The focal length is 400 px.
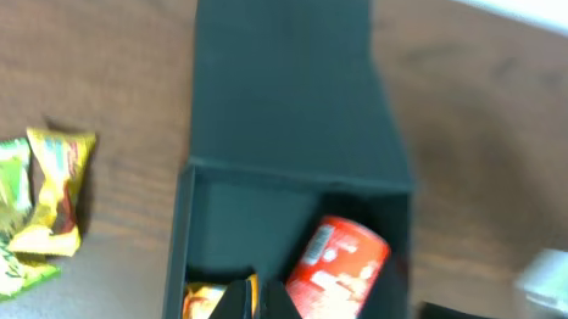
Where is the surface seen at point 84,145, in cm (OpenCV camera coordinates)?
(-17.0, -1.2, 32.4)

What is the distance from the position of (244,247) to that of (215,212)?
0.145ft

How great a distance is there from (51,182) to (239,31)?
226mm

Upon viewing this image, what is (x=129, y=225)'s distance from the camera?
0.346 m

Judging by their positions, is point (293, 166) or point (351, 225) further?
point (351, 225)

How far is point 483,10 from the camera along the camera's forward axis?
53.7cm

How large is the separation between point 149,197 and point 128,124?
0.232ft

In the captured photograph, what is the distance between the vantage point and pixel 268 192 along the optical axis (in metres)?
0.394

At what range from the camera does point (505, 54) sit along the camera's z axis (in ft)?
1.770

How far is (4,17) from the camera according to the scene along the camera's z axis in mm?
332

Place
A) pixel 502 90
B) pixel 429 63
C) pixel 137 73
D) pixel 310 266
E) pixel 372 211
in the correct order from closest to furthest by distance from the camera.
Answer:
pixel 310 266
pixel 137 73
pixel 372 211
pixel 429 63
pixel 502 90

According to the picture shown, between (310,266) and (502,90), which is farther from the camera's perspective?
(502,90)

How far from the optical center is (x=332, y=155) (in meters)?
0.346

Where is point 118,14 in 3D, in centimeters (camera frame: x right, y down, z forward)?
(-15.9, -14.0, 36.9)

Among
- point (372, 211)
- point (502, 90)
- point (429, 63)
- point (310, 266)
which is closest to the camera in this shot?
point (310, 266)

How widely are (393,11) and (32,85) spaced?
1.314ft

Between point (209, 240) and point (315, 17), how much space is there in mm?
266

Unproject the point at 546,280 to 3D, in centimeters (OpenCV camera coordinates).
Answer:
(12.5, 5.8, 19.7)

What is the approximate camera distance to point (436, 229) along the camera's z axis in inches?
18.17

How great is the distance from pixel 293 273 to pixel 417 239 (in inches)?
6.56

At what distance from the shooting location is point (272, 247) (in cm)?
38.7

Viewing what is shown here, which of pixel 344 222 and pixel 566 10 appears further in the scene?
pixel 566 10

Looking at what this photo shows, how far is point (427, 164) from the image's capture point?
470 mm
